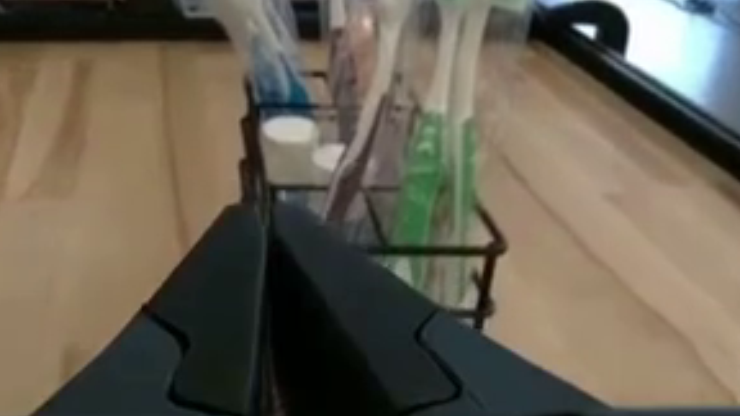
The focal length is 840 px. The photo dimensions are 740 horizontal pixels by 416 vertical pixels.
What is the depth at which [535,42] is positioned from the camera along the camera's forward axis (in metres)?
0.783

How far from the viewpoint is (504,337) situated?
1.324 feet

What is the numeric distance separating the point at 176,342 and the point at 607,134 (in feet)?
1.903

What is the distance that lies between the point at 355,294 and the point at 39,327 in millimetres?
314

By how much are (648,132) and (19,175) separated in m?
0.425

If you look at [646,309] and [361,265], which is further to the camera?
[646,309]

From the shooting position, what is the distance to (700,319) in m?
0.441

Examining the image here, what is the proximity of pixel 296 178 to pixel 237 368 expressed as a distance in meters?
0.253

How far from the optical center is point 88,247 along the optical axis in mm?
416

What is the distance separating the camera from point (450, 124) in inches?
10.84

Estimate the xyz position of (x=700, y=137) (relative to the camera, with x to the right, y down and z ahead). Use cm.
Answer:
(21.4, -4.9, 60.6)

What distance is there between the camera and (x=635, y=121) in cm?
64.2

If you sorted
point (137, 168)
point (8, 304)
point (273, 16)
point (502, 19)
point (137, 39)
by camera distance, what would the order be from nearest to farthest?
point (502, 19)
point (273, 16)
point (8, 304)
point (137, 168)
point (137, 39)

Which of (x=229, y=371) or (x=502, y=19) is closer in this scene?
(x=229, y=371)

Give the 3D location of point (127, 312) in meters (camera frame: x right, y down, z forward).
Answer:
(-0.110, 0.048, 0.376)

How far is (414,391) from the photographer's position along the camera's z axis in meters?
0.066

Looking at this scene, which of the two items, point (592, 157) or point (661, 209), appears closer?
point (661, 209)

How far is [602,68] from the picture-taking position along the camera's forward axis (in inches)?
28.13

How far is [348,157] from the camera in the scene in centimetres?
28.1

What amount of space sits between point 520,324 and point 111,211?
0.708 feet

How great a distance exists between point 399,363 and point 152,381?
0.77 inches

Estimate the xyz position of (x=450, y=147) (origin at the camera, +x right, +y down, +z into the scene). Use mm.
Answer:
(25, -20, 278)

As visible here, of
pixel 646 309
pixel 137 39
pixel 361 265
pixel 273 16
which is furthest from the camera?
pixel 137 39
